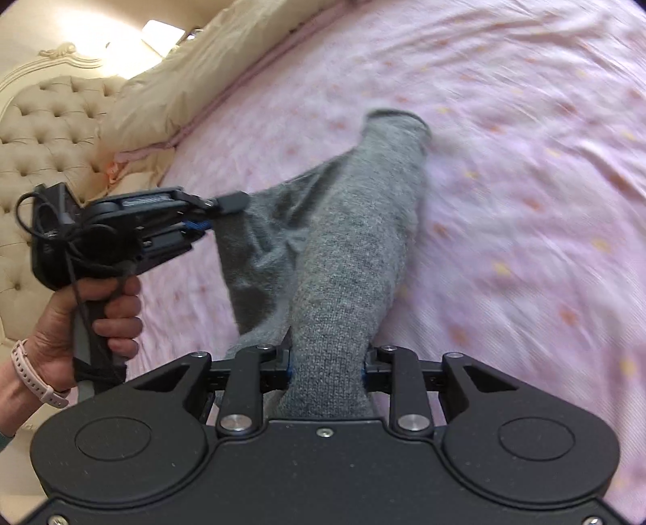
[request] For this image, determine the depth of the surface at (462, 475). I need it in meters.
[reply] About 0.040 meters.
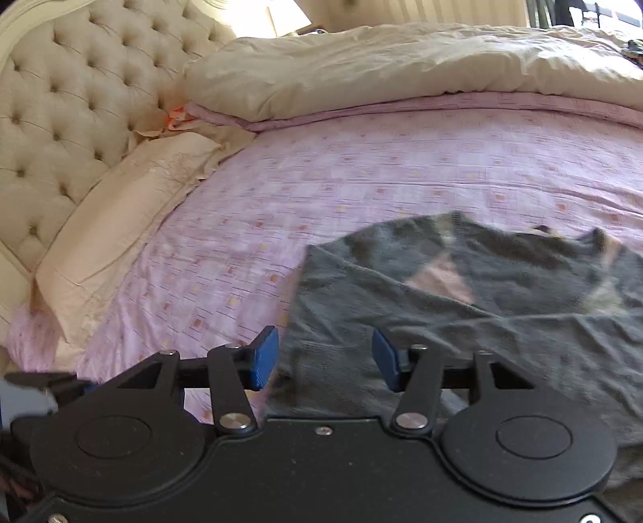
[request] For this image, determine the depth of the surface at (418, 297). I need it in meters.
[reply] About 0.262 meters.
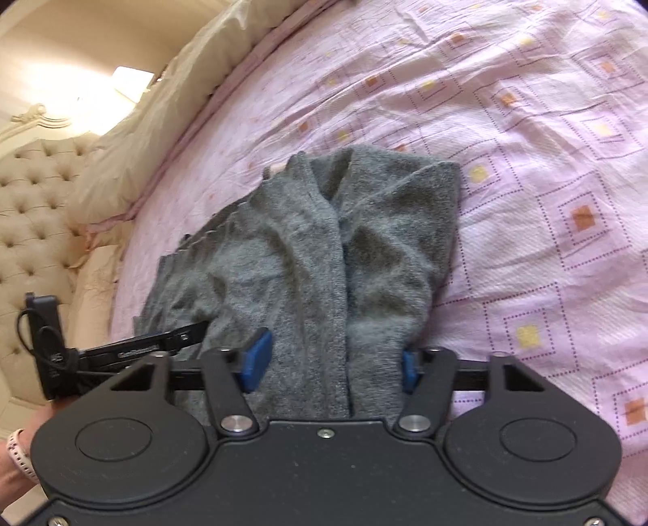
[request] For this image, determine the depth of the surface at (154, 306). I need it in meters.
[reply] About 0.361 meters.
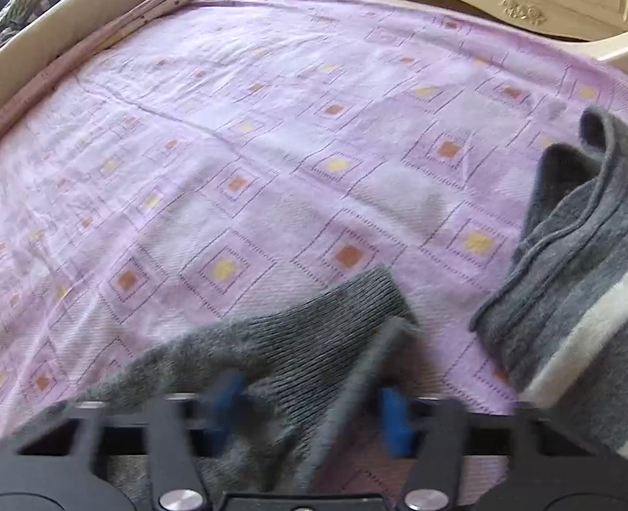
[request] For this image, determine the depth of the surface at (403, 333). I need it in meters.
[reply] About 0.149 meters.
